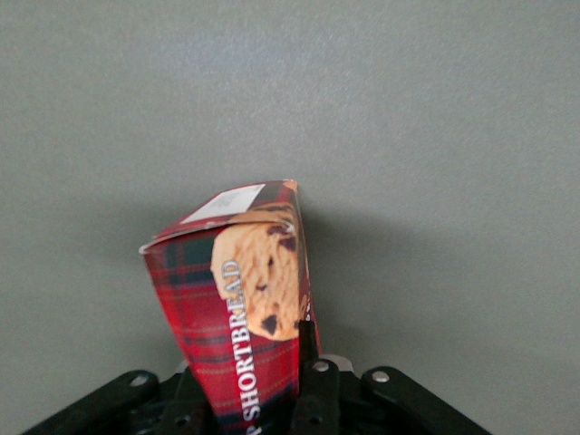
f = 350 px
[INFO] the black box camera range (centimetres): Not visible
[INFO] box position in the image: (237,298)
